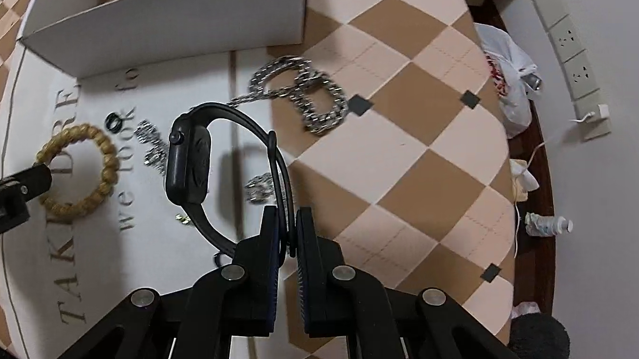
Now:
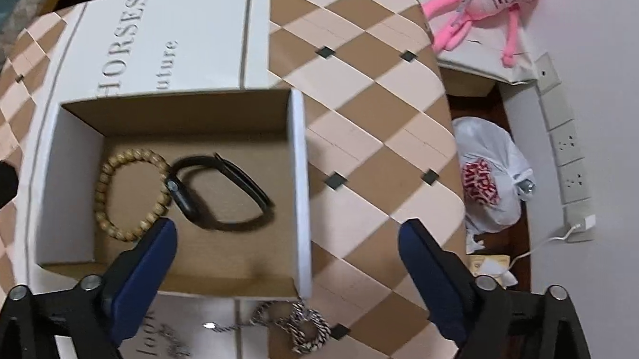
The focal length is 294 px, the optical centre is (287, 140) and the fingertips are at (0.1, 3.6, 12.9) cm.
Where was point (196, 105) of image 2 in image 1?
out of view
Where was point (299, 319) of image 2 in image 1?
[308, 87]
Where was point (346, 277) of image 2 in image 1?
[356, 41]
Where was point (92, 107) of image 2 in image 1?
out of view
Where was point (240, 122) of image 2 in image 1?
out of view
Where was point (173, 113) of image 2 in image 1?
out of view
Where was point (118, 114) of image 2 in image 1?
out of view
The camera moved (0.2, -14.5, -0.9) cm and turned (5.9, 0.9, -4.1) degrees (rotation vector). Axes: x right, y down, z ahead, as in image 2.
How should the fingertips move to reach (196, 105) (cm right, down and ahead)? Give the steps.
In image 1: out of view, so can't triangulate
Estimated depth: about 18.5 cm
Right of the camera: about -5.9 cm
Down from the camera: about -2.3 cm
Offset = (right, down, depth) - fingertips = (-5.9, -2.3, 18.5) - (0.1, 3.6, 12.9) = (-6.0, -5.9, 5.6) cm
If I closed now, would that point be between the fingertips? no
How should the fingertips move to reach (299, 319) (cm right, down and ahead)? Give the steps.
In image 1: (308, 87)
Lens distortion: too large to triangulate
Estimated depth: about 18.8 cm
Right of the camera: about 1.0 cm
Down from the camera: about 13.2 cm
Offset = (right, down, depth) - fingertips = (1.0, 13.2, 18.8) - (0.1, 3.6, 12.9) = (0.9, 9.6, 5.9) cm
If I closed now, would that point be between the fingertips? no
